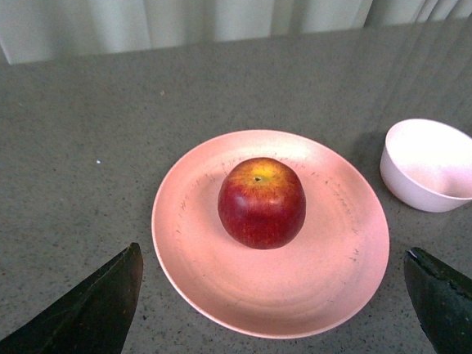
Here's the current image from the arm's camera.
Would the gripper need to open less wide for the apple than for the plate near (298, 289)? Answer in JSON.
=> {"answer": "yes"}
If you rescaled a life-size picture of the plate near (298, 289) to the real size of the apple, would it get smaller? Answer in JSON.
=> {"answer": "yes"}
